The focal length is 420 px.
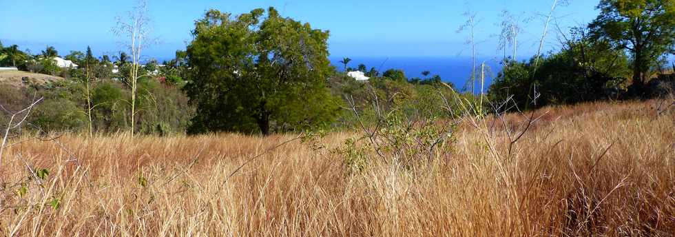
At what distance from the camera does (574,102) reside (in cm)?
1769

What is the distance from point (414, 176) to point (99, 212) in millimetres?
1658

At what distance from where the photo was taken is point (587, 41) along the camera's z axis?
58.3 ft

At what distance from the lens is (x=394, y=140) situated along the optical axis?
352 cm

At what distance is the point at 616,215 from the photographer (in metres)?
1.93

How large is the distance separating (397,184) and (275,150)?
292 cm

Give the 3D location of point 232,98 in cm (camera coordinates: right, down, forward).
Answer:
(-388, -75, 1561)

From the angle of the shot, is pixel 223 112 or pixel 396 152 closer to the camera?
pixel 396 152

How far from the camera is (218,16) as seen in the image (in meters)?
29.6

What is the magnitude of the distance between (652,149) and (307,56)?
45.1 feet

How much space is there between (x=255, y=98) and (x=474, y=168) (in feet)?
45.1

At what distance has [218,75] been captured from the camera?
15375mm

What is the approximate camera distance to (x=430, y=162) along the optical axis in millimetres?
2766

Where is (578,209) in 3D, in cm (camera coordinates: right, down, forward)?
(125, 47, 219)

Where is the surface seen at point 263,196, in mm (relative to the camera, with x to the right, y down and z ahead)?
(-405, 424, 2312)

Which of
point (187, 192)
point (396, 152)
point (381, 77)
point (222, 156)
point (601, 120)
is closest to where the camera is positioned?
point (187, 192)

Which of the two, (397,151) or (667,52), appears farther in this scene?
(667,52)

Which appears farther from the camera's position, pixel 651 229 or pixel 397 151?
pixel 397 151

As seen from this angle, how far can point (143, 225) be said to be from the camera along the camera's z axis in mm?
1680

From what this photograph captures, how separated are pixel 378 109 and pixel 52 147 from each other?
12.2 ft

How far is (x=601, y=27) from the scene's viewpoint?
57.2 ft

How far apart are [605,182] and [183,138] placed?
225 inches

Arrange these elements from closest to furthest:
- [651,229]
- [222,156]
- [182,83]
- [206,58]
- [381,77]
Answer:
1. [651,229]
2. [222,156]
3. [381,77]
4. [206,58]
5. [182,83]
